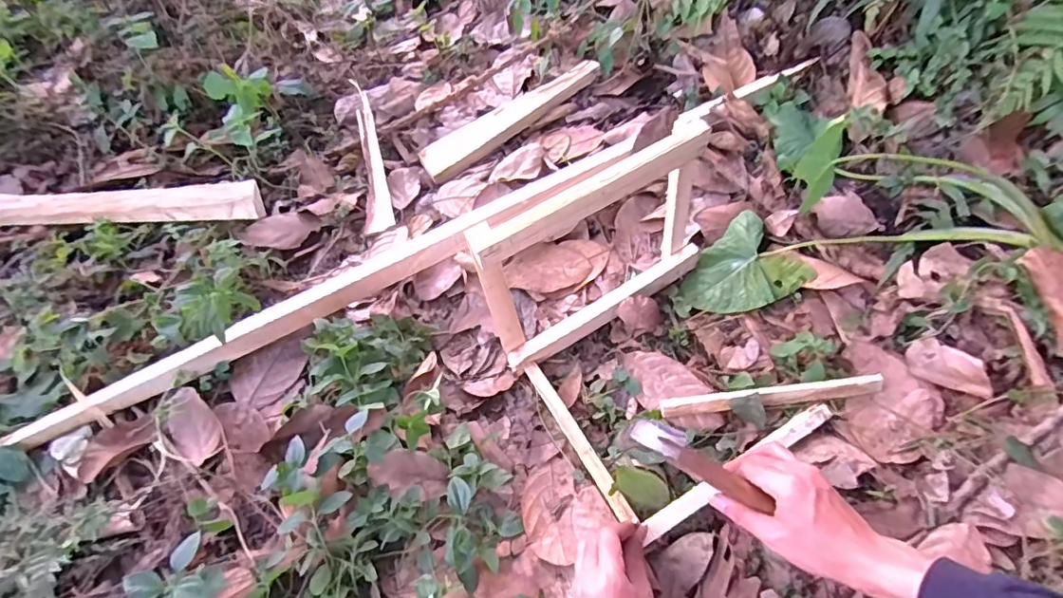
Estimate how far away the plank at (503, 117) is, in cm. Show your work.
Opposite edges: (424, 170), (600, 68)
Actual span ≈ 35.3 cm
Span in the image = √((600 − 424)² + (170 − 68)²) = 203 px
Focal length ≈ 550 px
Distance from the camera = focal length × actual span ÷ span in the image = 550 × 35.3 ÷ 203 = 95.6 cm
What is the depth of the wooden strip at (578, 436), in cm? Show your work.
Opposite edges: (530, 364), (628, 520)
Actual span ≈ 21.4 cm
Span in the image = √((628 − 530)² + (520 − 364)²) = 184 px
Distance from the camera = focal length × actual span ÷ span in the image = 550 × 21.4 ÷ 184 = 64.0 cm
